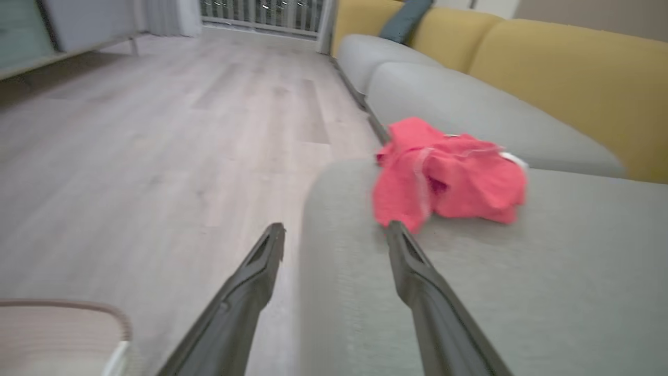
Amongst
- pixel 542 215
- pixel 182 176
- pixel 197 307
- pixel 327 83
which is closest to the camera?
pixel 542 215

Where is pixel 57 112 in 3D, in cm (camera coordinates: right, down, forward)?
(-134.5, -37.3, 121.4)

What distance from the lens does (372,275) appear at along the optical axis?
28.1 cm

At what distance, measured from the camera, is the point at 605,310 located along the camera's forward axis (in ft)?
0.844

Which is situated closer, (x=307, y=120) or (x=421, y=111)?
(x=421, y=111)

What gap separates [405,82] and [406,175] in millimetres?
1047

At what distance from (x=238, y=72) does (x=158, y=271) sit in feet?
6.604

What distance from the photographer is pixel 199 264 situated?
2.199 ft

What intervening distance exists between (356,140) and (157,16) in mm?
3082

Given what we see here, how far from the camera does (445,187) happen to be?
29.4 cm

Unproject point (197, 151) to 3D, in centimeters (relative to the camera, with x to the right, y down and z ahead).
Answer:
(-58.2, -15.7, 110.6)

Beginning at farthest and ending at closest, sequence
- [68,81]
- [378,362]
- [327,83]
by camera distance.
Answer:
[327,83] > [68,81] > [378,362]

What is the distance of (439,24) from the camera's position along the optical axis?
1.973m

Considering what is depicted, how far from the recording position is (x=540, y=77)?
1.148m

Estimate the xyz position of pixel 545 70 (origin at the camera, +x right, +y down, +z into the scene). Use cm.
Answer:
(94.6, -52.8, 113.4)

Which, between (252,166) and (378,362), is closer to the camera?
(378,362)

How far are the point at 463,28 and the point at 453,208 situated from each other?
189.5 cm

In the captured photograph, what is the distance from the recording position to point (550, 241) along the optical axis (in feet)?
1.106

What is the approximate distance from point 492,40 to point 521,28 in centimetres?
17.7

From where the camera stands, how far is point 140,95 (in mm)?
1508

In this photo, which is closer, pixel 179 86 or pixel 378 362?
pixel 378 362

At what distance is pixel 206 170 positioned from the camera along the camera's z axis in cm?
100.7

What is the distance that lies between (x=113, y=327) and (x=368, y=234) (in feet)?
1.476
